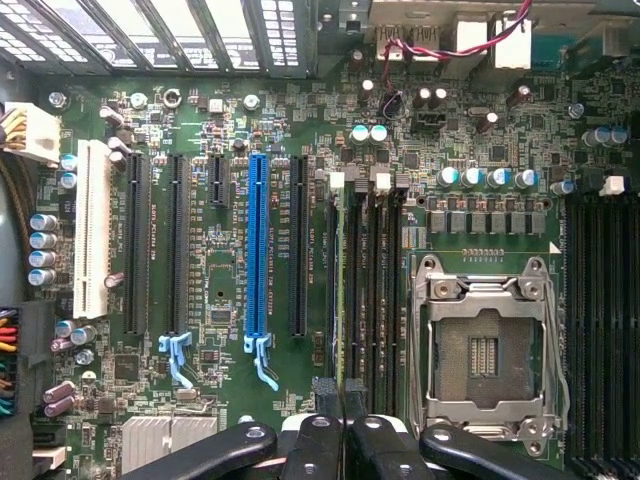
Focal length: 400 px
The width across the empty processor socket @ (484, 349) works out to five centimetres.
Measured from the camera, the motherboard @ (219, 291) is twenty centimetres away.
